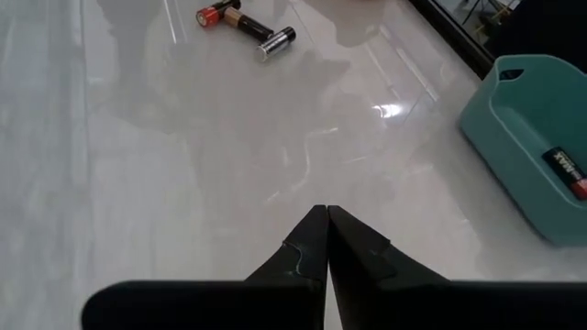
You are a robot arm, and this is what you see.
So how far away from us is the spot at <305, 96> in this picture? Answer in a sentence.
Measured from the camera, the spot at <305, 96> is 24.8 centimeters away.
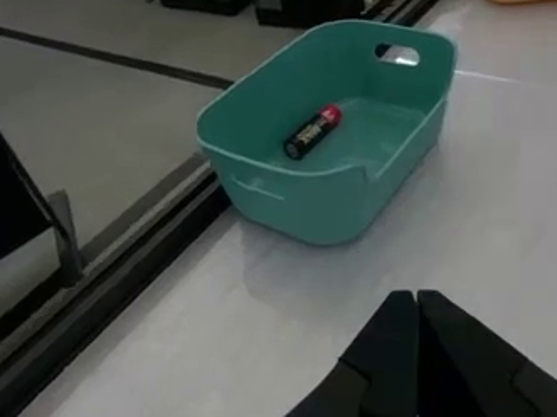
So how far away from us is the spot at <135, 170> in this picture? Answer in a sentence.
Measured from the camera, the spot at <135, 170> is 184.7 centimeters away.
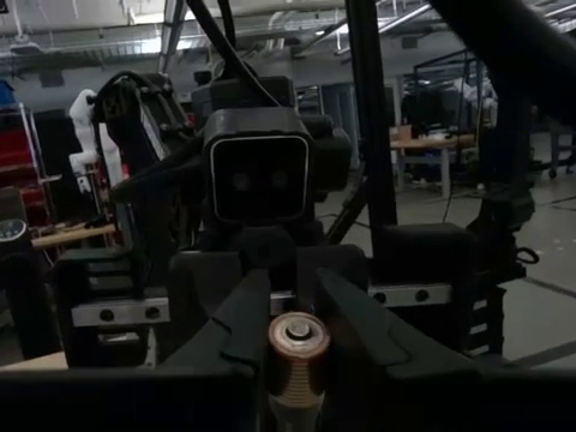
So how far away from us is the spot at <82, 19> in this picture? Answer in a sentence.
Measured from the camera, the spot at <82, 19> is 415.8 centimeters away.
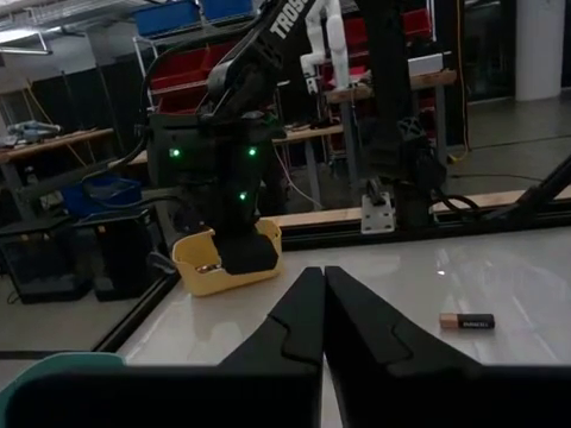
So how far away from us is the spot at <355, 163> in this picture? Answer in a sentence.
Measured from the camera, the spot at <355, 163> is 300.1 centimeters away.
